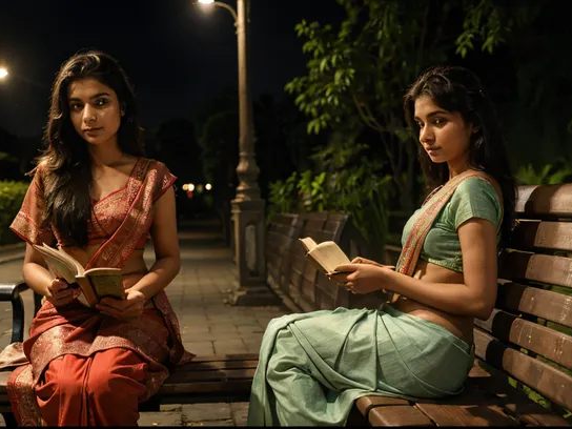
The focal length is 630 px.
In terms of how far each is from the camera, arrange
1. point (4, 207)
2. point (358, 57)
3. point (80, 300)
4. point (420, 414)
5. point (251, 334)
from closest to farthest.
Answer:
point (420, 414) < point (80, 300) < point (251, 334) < point (358, 57) < point (4, 207)

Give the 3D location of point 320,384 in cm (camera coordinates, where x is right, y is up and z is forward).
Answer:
(12, -62, 231)

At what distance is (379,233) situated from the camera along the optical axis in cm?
826

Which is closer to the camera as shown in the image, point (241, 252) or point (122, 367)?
point (122, 367)

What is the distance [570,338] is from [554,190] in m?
0.62

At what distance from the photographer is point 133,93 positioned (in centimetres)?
287

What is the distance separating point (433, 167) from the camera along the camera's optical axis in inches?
109

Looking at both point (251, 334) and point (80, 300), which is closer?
point (80, 300)

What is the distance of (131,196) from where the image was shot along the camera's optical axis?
2.70 meters

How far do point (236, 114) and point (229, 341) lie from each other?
3135cm

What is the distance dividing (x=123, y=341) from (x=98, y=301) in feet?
0.64

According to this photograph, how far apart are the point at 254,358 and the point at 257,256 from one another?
567 centimetres

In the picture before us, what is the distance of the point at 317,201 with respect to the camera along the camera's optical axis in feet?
35.0

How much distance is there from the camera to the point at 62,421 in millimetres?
2226

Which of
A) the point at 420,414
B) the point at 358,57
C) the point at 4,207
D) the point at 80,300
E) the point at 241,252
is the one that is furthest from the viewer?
the point at 4,207

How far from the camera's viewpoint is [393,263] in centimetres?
539

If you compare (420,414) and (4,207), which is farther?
(4,207)

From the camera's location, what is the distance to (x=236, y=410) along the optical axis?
4063 millimetres

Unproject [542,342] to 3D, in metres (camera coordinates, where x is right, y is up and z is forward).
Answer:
(0.88, -0.44, 2.20)

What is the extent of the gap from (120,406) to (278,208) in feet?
41.8

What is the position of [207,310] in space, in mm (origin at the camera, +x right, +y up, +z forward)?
(-971, -1191, 7765)

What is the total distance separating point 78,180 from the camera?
2.71 m

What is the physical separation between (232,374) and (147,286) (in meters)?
0.51
